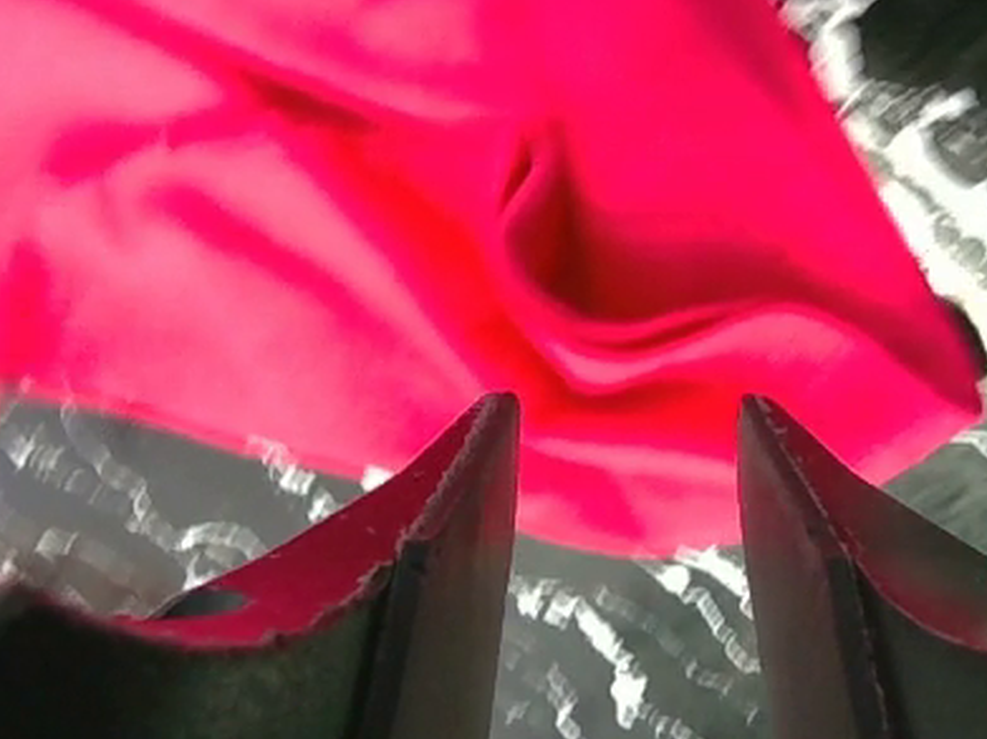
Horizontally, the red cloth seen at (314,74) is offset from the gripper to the left.
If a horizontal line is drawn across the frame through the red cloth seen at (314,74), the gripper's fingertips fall below it.
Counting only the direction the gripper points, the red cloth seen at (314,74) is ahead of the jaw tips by 4 inches.
